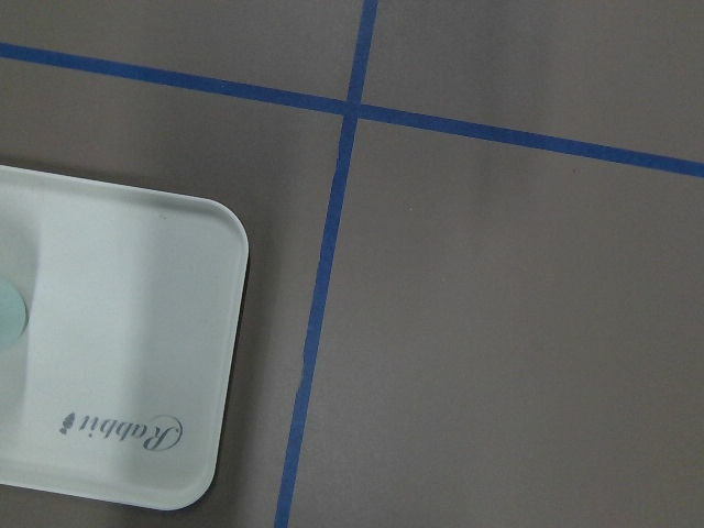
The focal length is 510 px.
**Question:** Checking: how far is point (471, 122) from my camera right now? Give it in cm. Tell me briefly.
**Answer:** Somewhere near 36.4 cm.

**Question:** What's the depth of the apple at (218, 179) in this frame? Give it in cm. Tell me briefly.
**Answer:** I can't find the apple in this picture.

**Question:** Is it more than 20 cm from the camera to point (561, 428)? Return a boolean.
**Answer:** True

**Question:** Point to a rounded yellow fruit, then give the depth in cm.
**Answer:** I'd need a view that shows the rounded yellow fruit, and this one doesn't.

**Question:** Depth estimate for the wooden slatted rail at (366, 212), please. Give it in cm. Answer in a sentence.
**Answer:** I can't find the wooden slatted rail in this picture.

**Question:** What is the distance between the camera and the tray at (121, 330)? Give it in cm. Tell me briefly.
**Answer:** I'd say 36.6 cm.

